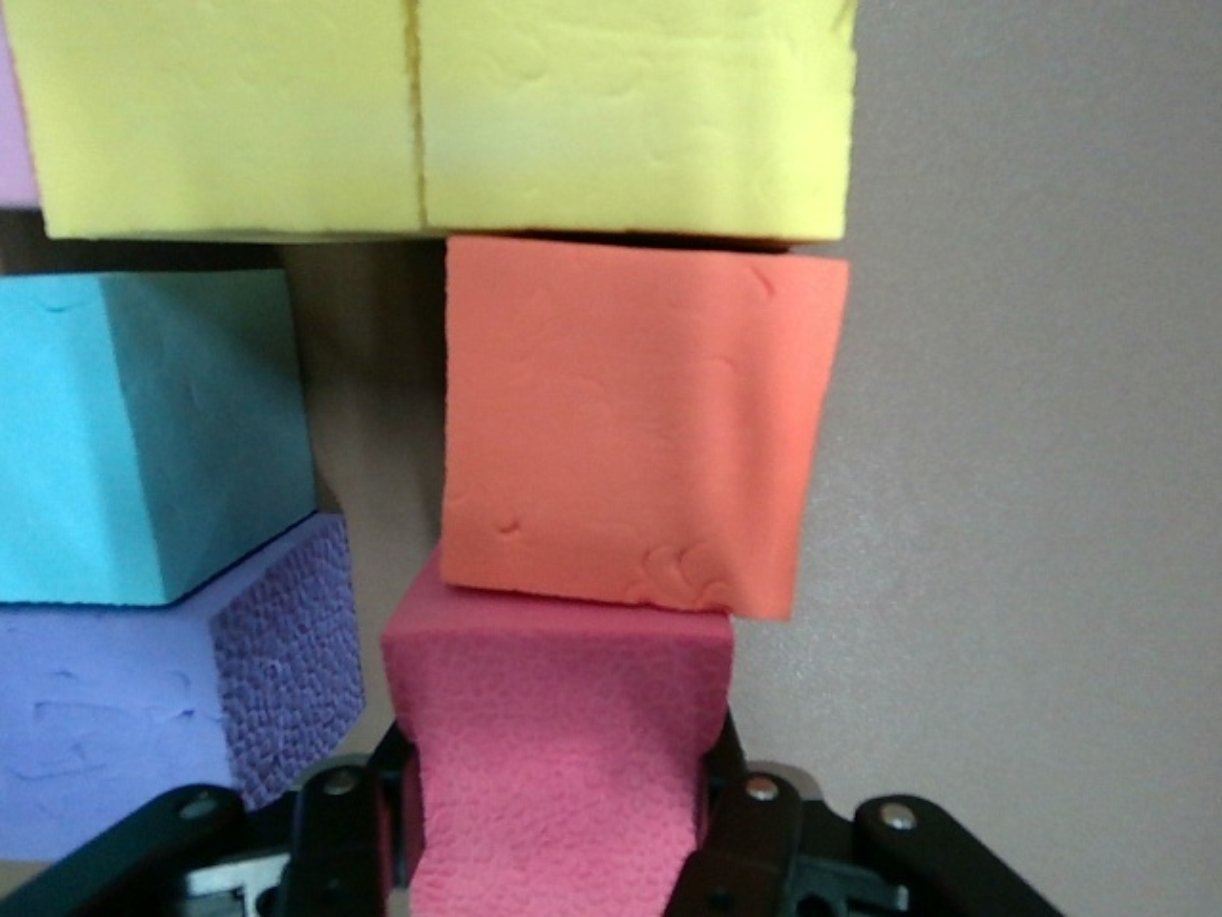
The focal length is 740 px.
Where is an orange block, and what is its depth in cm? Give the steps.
Position in the image: (638, 390)
Edge pixels: (448, 417), (814, 438)
Apparent size = √((814 - 448)² + (438 - 417)²) = 367 px
Physical size ≈ 5.9 cm
Depth = focal length · physical size / apparent size = 740 · 5.9 / 367 = 11.9 cm
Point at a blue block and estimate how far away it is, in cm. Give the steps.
Position in the image: (155, 440)
Edge pixels: (157, 274), (157, 604)
Apparent size = 604 - 274 = 330 px
Physical size ≈ 6.0 cm
Depth = focal length · physical size / apparent size = 740 · 6.0 / 330 = 13.5 cm
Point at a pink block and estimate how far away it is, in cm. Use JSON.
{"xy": [562, 721], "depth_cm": 12.7}
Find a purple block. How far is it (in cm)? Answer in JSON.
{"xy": [226, 686], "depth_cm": 14.1}
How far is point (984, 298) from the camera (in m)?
0.16
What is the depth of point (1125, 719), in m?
0.18
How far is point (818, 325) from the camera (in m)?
0.11
